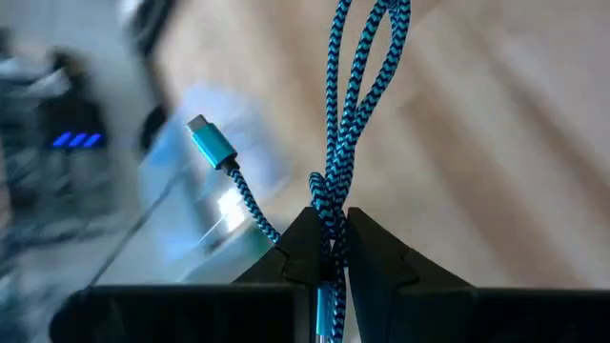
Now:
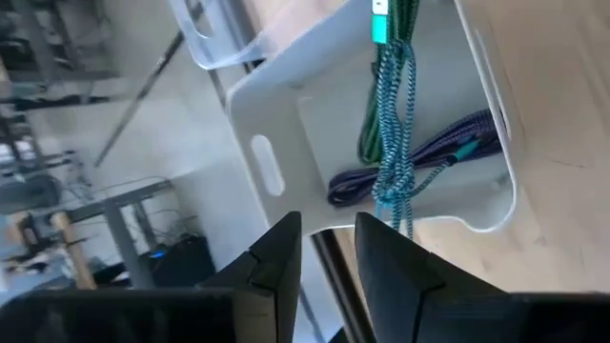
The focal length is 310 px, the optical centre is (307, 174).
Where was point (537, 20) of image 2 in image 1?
hidden
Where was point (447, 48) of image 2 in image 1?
hidden
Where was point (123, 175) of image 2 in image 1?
hidden
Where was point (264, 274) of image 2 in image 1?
on the gripper
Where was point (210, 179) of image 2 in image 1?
hidden
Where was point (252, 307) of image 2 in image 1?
on the gripper
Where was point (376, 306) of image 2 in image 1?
on the gripper
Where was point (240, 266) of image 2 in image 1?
on the gripper
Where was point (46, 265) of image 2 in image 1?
out of view
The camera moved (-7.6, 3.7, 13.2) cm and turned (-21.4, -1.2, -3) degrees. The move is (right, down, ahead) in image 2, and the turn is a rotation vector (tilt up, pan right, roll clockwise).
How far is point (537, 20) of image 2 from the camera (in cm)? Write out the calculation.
Match in image 1: hidden, so can't triangulate
Depth by eye ≈ 17.3 cm
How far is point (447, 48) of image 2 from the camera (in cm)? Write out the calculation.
Match in image 1: hidden, so can't triangulate
Depth by eye ≈ 20.4 cm
